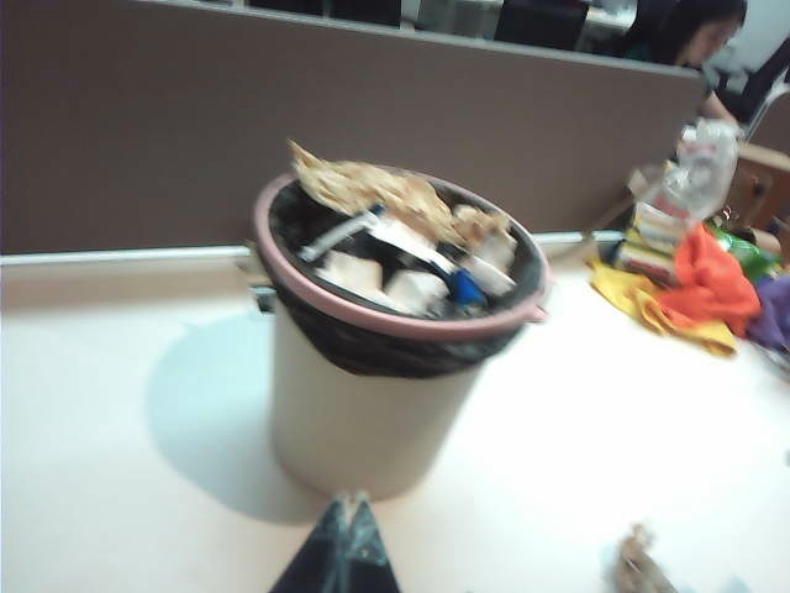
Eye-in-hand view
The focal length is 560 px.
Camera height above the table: 19.3in
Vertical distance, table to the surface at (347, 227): 9.9in
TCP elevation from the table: 15.9in
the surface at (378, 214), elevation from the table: 10.1in
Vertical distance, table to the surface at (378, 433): 4.6in
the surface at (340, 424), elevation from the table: 4.6in
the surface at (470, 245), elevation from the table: 9.8in
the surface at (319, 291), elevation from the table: 10.1in
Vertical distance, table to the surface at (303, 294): 9.8in
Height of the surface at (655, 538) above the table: 0.0in
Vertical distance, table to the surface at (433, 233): 9.9in
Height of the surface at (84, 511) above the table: 0.0in
